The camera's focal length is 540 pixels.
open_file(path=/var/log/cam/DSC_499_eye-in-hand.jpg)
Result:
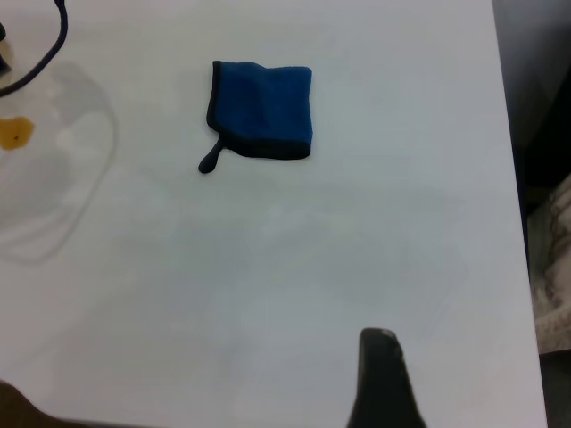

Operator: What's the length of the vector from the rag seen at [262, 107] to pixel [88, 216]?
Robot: Straight line: 8.3 inches.
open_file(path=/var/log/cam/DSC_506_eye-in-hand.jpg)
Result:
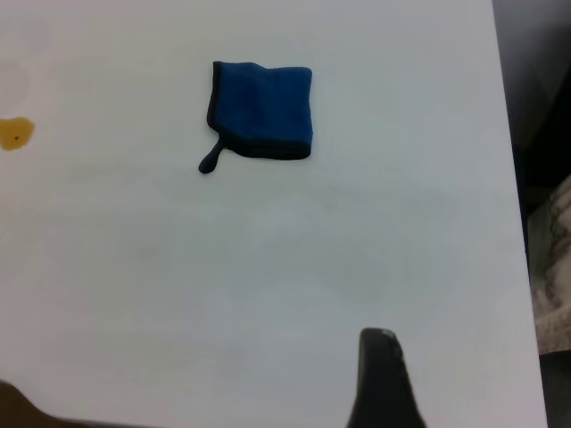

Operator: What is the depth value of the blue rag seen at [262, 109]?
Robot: Depth: 22.8 inches.
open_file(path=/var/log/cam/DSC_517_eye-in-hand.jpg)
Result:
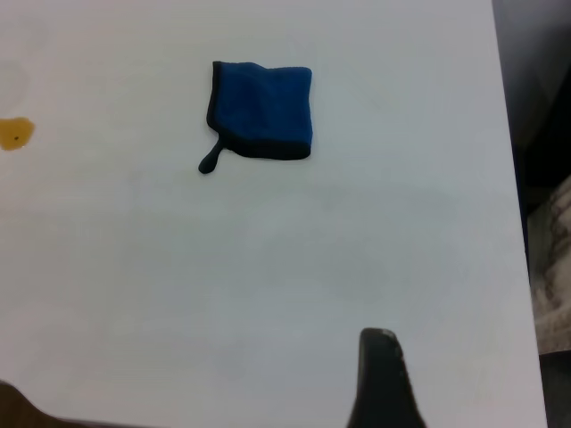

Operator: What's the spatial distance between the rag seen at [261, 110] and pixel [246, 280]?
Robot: Best guess: 7.5 inches.
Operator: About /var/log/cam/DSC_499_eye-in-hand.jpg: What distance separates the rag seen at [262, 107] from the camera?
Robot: That's 22.8 inches.
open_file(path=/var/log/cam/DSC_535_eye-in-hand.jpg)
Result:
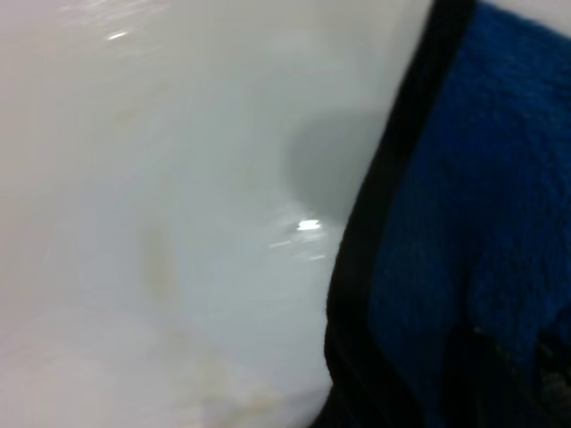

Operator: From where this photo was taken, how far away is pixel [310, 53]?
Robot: 5.4 inches from the camera.
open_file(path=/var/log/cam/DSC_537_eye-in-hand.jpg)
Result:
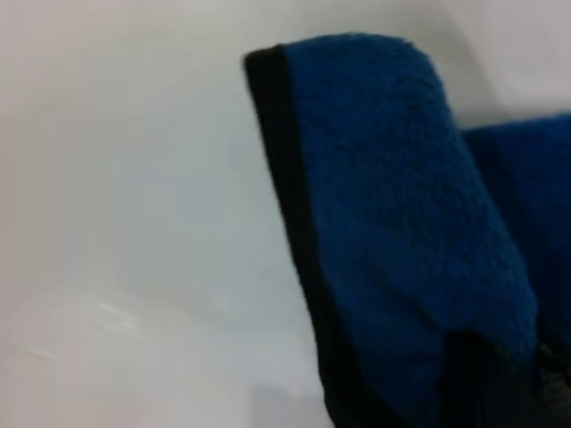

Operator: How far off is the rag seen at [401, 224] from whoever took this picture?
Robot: Its depth is about 5.1 inches.
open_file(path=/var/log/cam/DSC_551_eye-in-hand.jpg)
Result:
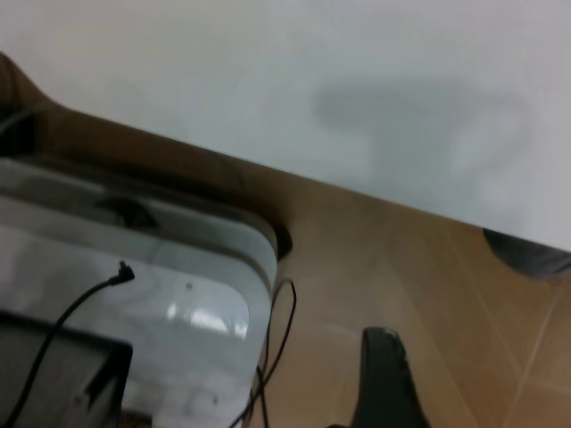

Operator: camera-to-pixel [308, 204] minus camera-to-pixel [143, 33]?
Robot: 29.0 inches farther.
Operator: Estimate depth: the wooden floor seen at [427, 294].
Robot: 44.3 inches, roughly.
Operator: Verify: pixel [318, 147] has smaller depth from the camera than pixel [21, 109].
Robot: yes
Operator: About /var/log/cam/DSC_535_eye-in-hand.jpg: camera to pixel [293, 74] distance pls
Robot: It's 5.5 inches away.
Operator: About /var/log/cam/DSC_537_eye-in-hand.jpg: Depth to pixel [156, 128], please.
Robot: Pixel [156, 128] sits about 6.2 inches away.
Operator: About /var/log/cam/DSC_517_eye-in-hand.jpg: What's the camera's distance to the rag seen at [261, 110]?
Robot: I'd estimate 22.8 inches.
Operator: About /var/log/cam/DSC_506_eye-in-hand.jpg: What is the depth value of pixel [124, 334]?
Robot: 18.9 inches or so.
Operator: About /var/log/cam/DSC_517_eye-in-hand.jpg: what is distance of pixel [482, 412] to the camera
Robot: Approximately 17.6 inches.
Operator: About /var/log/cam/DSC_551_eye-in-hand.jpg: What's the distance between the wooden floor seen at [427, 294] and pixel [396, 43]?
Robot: Straight line: 33.6 inches.
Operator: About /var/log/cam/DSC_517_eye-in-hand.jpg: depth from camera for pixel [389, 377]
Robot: I'd estimate 4.0 inches.
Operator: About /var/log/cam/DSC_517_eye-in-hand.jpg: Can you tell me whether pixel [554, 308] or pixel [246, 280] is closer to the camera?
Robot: Should be pixel [246, 280].
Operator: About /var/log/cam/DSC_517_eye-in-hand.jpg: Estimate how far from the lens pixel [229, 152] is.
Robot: 22.4 inches.
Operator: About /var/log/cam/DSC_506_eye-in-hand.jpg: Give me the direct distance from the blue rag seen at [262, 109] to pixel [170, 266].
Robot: About 7.7 inches.
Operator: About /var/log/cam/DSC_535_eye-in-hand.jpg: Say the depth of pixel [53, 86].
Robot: Looks like 5.7 inches.
